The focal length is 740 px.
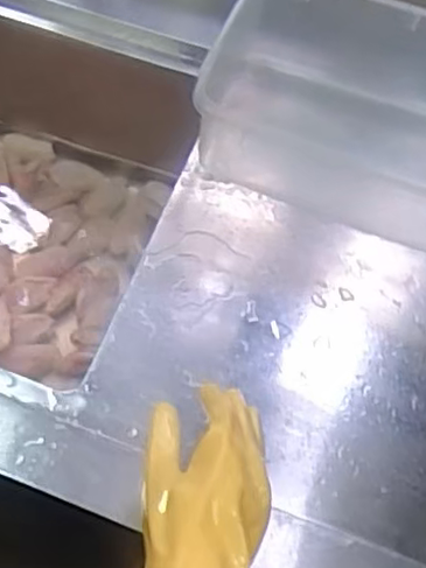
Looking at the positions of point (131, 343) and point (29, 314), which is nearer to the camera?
point (131, 343)

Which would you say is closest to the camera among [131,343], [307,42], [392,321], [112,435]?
[112,435]

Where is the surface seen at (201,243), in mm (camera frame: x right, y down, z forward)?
(-13, -42, 754)

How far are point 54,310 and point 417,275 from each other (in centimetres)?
43.3

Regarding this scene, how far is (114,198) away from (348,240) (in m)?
0.379

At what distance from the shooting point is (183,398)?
25.36 inches

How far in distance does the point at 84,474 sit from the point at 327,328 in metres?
0.273

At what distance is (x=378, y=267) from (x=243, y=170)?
17.3 centimetres

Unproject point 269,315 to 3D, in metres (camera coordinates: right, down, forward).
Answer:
(0.051, 0.029, 0.708)

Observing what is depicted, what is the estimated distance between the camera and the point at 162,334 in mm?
683

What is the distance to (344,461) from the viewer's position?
0.648 metres

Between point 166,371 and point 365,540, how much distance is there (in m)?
0.206

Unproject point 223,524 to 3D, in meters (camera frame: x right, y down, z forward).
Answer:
(0.005, 0.147, 0.471)

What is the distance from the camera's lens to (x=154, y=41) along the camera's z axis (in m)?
0.904

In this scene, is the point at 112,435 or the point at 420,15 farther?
the point at 420,15

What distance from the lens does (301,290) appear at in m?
0.739

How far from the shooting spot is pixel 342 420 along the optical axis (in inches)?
26.35

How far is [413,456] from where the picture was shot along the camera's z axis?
0.664m

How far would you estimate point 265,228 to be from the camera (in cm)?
78.7

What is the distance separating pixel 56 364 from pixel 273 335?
1.009ft

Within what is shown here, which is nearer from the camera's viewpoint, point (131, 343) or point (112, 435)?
point (112, 435)

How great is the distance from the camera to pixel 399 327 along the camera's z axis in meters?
0.742

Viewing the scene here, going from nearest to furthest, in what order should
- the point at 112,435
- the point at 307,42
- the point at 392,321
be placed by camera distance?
the point at 112,435, the point at 392,321, the point at 307,42
